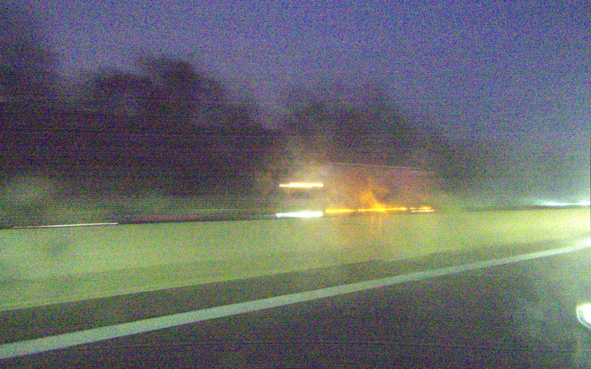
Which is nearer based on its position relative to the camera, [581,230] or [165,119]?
[581,230]

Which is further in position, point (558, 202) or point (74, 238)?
point (558, 202)

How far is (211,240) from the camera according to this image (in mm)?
4915

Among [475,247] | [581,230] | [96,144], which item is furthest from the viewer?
[96,144]

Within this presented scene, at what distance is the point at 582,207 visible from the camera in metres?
11.6

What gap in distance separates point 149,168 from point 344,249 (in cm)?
2730

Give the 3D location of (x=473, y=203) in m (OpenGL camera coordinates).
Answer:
(6.12, -0.56, -10.55)

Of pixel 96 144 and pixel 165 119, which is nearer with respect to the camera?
pixel 165 119

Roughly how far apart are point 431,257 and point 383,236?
1125 millimetres

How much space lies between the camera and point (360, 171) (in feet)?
71.7

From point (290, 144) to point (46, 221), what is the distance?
43847 mm

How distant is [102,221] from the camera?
14.5ft

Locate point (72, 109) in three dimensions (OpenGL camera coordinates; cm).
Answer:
(-2521, 829, -3393)

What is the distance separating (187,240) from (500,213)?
8.84m

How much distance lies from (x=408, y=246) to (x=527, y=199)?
9531 mm

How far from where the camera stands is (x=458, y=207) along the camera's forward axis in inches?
331

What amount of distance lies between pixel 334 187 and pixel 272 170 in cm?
1466

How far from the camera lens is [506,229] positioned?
8989mm

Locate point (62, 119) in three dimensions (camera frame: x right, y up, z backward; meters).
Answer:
(-24.61, 6.79, -31.69)

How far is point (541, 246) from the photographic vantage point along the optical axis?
7769 mm

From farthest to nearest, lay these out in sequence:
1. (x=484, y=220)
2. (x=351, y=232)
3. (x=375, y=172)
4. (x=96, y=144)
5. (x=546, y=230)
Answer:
(x=96, y=144)
(x=375, y=172)
(x=546, y=230)
(x=484, y=220)
(x=351, y=232)

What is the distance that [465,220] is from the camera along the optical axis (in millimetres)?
8111

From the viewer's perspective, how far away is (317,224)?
5.93 meters
